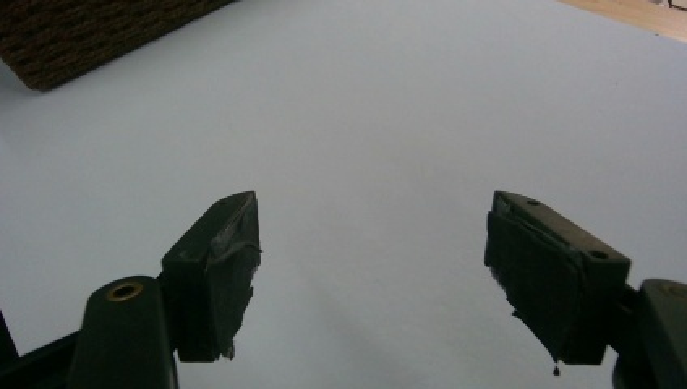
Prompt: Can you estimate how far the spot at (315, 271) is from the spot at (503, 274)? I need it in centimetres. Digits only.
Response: 12.9

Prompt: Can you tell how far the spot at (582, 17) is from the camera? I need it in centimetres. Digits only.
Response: 33.1

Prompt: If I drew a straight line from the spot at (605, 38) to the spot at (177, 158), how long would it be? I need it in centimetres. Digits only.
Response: 37.5

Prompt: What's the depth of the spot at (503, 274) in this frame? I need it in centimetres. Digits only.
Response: 8.9

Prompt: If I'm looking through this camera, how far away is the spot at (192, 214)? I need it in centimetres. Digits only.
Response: 22.8

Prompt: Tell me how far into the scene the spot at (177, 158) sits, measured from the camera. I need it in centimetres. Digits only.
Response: 25.6

